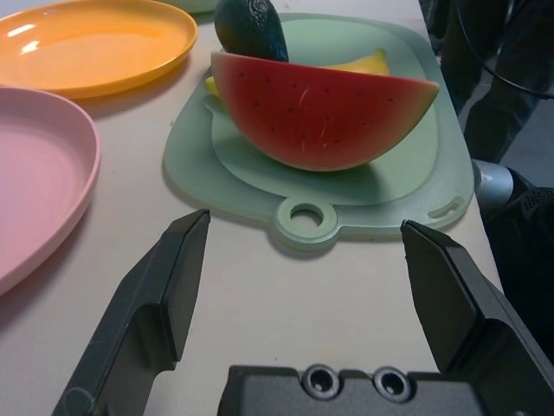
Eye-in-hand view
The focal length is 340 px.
Based on the photo, the length of the watermelon wedge at pixel (316,119) is estimated at 117 millimetres.
The breadth of the watermelon wedge at pixel (316,119) is about 61 millimetres.
Of the watermelon wedge at pixel (316,119) and the avocado at pixel (248,29), the one in front from the camera's view is the watermelon wedge.
